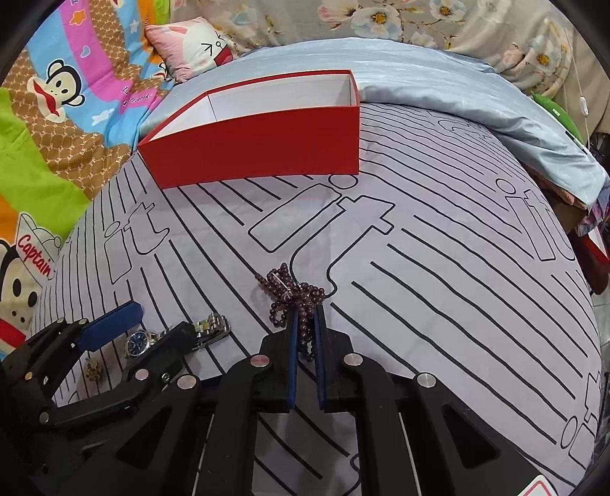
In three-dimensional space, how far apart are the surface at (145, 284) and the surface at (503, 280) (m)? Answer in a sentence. I'd say 0.270 m.
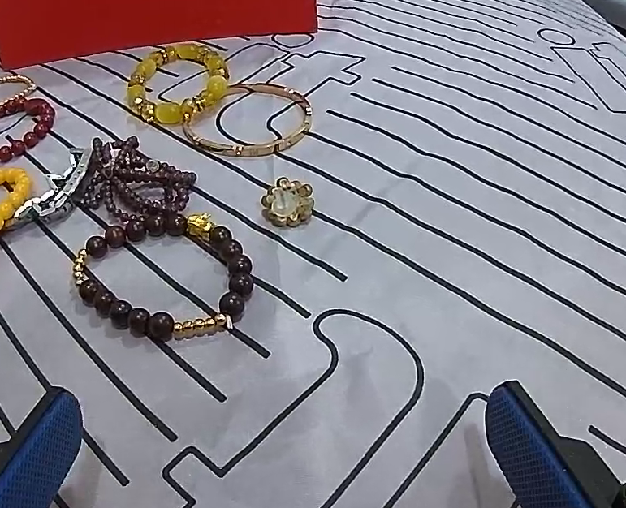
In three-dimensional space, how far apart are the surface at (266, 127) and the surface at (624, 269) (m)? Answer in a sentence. I'd say 0.163 m.
